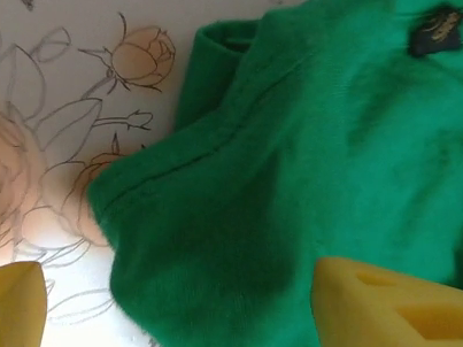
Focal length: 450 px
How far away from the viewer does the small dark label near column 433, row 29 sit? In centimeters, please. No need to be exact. 14 centimeters.
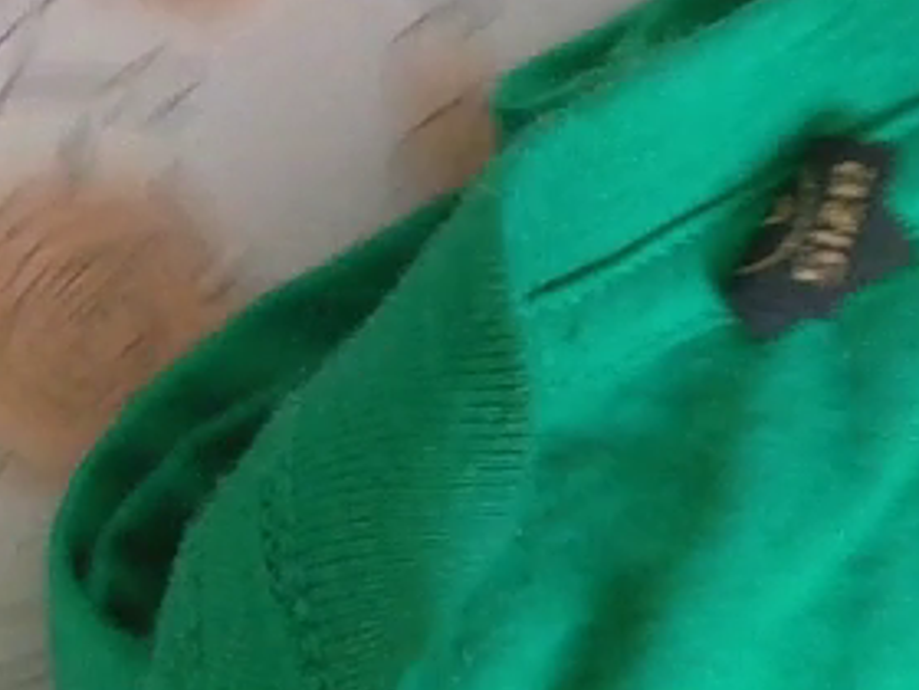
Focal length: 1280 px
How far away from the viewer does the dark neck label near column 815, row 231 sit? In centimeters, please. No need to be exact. 13 centimeters.
